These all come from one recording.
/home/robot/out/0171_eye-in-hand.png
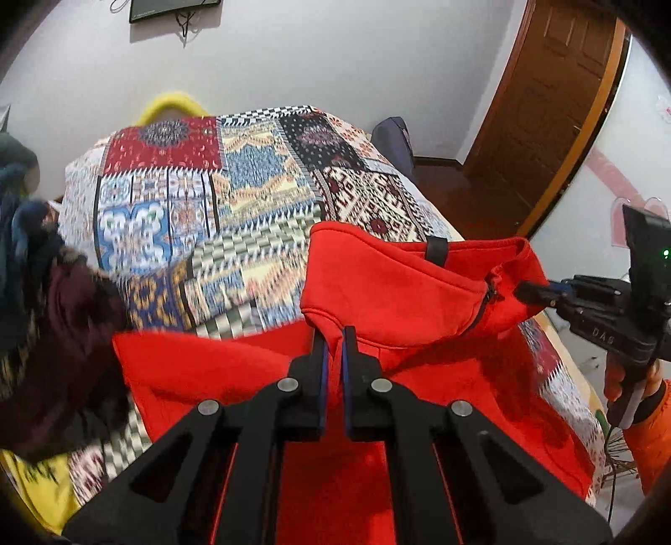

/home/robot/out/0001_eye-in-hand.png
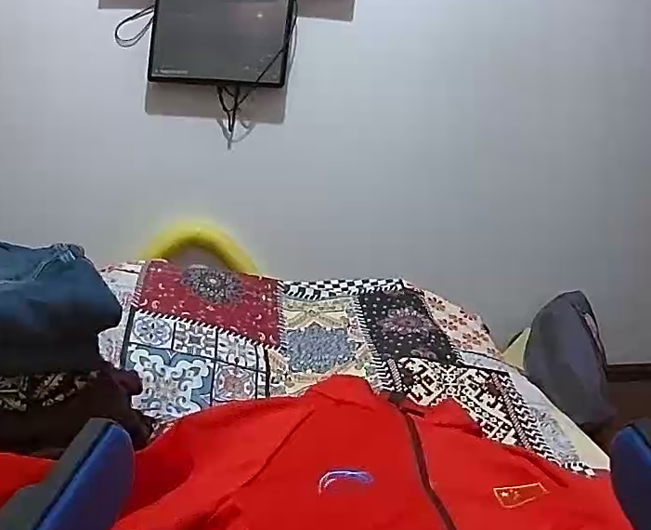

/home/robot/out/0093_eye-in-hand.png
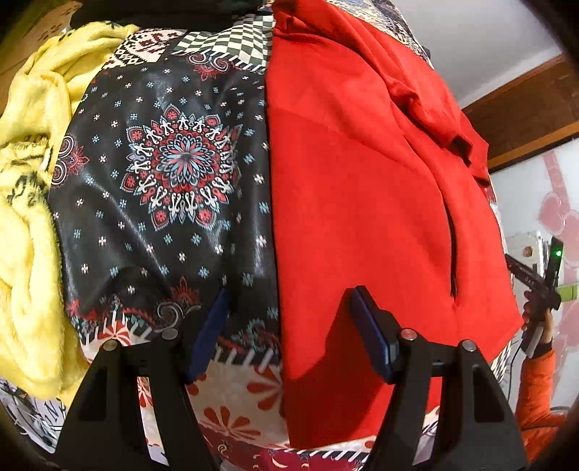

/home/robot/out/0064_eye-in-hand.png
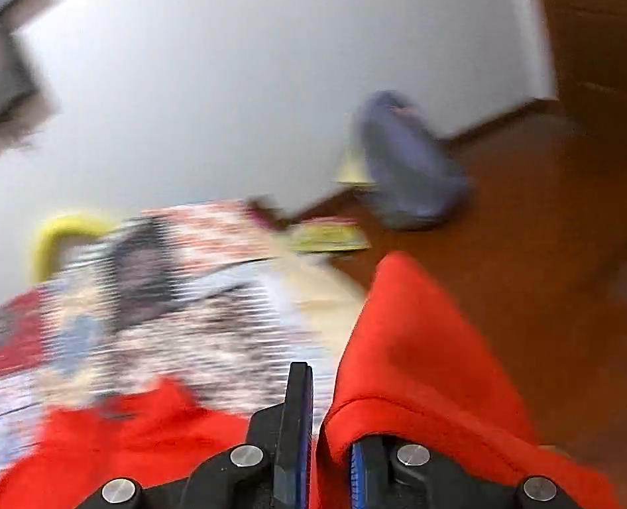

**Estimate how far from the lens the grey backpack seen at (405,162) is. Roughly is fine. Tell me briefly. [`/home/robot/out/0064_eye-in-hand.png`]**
Estimated at 1287 millimetres.

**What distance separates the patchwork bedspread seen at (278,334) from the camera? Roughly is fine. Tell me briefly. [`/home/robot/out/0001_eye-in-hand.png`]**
About 923 millimetres from the camera.

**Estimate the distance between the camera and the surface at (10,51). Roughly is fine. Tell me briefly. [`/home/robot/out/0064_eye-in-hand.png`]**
852 millimetres.

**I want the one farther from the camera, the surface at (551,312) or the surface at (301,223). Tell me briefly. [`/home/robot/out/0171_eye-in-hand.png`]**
the surface at (551,312)

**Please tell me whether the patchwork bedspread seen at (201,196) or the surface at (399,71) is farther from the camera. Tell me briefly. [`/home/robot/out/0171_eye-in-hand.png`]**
That's the surface at (399,71).

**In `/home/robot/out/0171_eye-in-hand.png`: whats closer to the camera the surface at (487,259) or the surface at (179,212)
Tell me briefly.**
I'd say the surface at (487,259).

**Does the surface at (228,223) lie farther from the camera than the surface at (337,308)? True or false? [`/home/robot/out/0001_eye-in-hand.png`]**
true

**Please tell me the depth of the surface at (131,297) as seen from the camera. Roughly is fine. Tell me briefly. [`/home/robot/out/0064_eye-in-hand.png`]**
It's roughly 572 millimetres from the lens.

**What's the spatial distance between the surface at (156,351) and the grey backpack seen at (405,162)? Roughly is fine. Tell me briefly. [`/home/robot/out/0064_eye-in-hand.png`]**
Best guess: 1031 millimetres.

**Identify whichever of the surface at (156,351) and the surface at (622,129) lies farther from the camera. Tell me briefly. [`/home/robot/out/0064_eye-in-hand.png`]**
Farther: the surface at (622,129)

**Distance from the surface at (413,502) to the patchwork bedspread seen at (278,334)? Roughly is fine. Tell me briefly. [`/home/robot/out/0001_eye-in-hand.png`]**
449 millimetres

